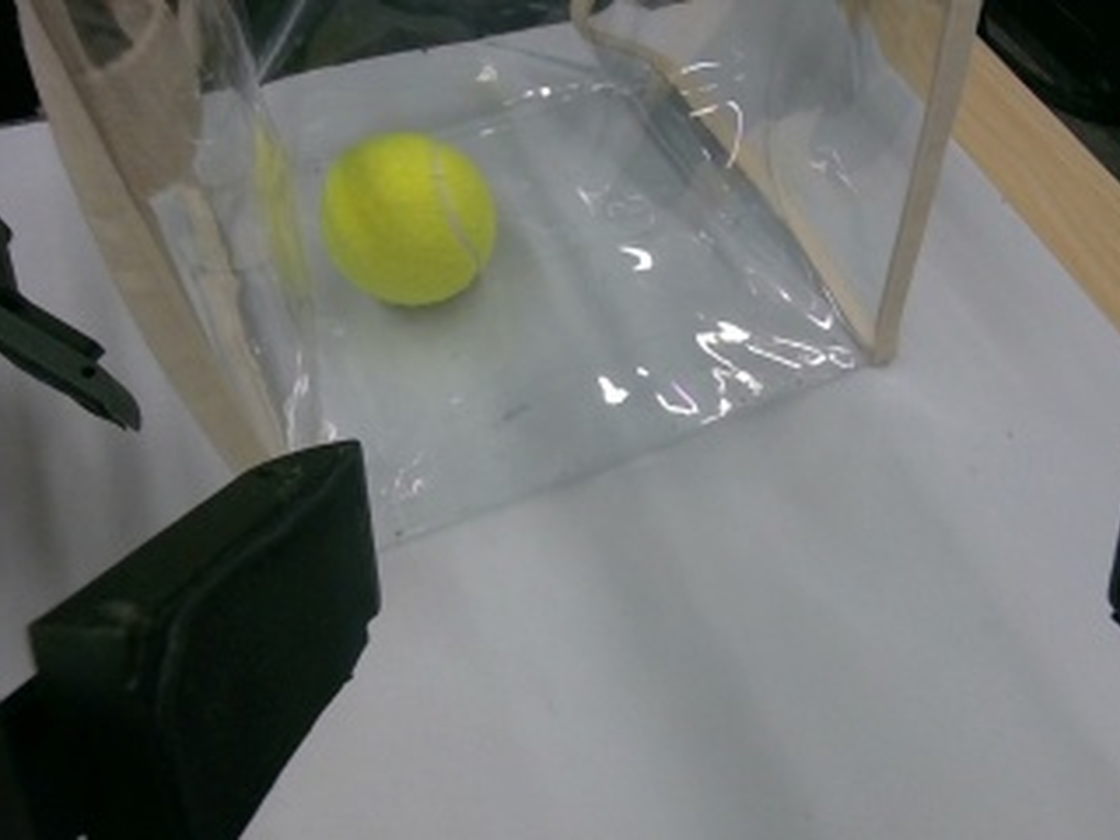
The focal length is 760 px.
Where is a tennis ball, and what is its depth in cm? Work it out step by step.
Pixel: (407, 201)
Opposite edges: (323, 218), (495, 218)
Size in pixels = 495 - 323 = 172 px
Physical size ≈ 6.8 cm
Depth = focal length × physical size / size in pixels = 760 × 6.8 / 172 = 30.0 cm
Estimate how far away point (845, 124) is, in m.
0.28
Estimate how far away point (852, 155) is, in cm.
28.7
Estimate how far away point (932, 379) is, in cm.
33.2
